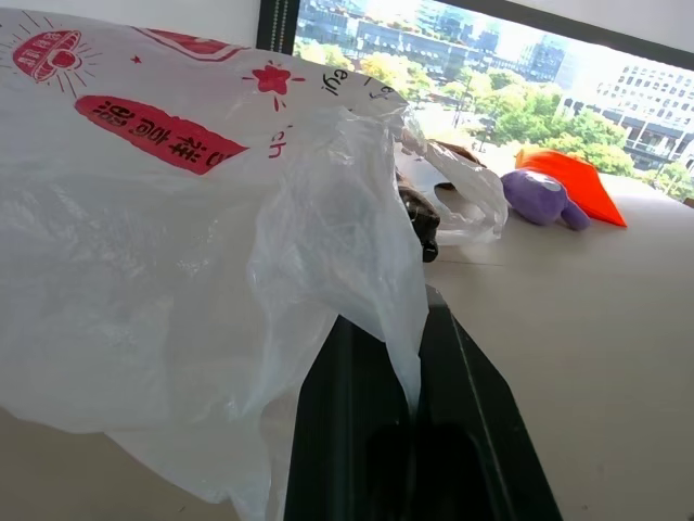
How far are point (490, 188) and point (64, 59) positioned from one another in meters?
0.31

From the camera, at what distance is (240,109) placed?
0.16 meters

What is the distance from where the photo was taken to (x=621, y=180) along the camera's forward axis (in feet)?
2.58

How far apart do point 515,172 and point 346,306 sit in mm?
497

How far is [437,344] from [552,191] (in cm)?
46.9

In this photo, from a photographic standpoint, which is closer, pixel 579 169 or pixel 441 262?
pixel 441 262

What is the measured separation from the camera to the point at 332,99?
17.5 centimetres

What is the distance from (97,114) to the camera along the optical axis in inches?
6.04

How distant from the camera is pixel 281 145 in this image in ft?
0.48

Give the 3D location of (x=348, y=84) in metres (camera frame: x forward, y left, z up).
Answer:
(0.183, -0.001, 0.076)

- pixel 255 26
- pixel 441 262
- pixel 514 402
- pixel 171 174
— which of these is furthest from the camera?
pixel 255 26

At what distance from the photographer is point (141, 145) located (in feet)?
0.49

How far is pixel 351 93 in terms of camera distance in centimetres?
18.0

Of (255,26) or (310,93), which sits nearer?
(310,93)

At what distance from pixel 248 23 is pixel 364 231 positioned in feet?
2.07

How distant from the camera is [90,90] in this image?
0.16 metres

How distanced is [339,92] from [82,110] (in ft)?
0.32

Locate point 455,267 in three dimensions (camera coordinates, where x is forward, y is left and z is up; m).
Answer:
(0.364, -0.092, -0.005)

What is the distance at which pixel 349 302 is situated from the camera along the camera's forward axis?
0.07 meters

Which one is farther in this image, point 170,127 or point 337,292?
point 170,127

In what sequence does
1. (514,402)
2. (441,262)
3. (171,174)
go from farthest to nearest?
(441,262)
(171,174)
(514,402)

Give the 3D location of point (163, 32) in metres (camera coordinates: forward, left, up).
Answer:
(0.177, 0.077, 0.097)

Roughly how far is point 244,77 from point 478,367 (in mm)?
154
